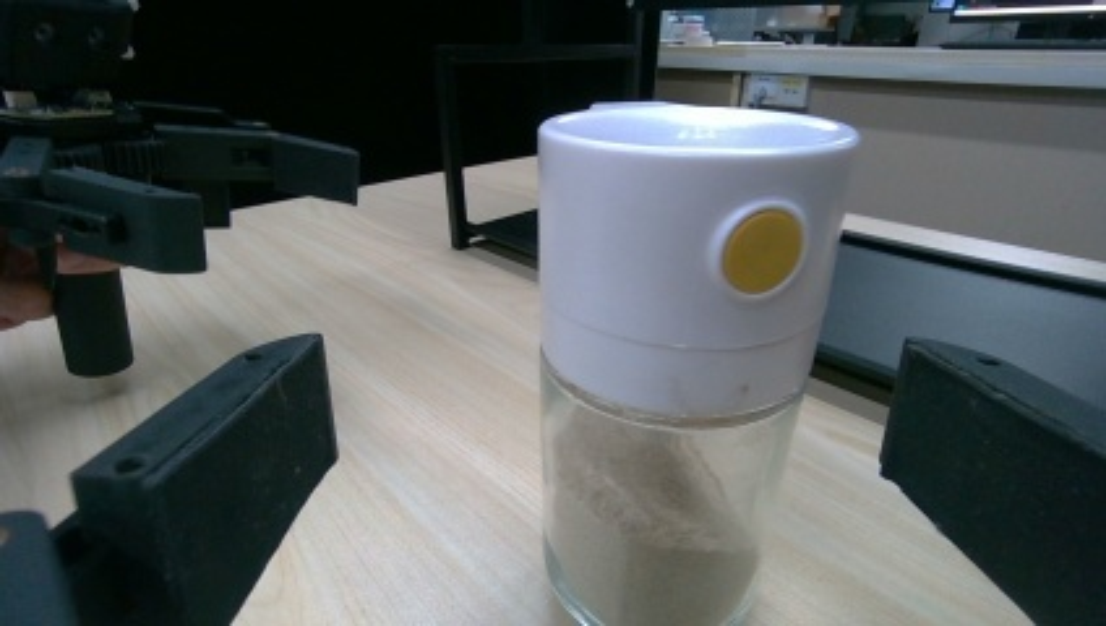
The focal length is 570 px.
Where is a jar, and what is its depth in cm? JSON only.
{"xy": [679, 379], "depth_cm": 10.7}
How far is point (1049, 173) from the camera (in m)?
1.250
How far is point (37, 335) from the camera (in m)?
0.318
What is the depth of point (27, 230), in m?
0.184
